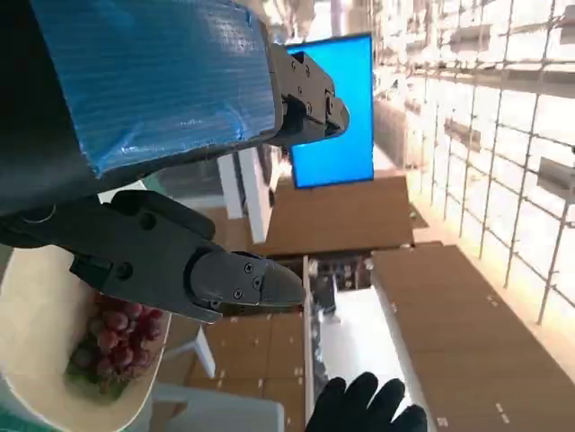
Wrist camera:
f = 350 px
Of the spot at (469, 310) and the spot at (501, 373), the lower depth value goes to the spot at (501, 373).
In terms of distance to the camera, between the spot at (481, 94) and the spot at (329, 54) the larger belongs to the spot at (481, 94).
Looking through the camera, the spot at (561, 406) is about 185 cm away.
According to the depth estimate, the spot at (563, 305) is 281 cm from the camera.
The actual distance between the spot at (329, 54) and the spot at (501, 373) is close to 202 cm.
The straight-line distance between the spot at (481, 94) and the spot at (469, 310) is 240 cm.
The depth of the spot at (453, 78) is 398 cm.
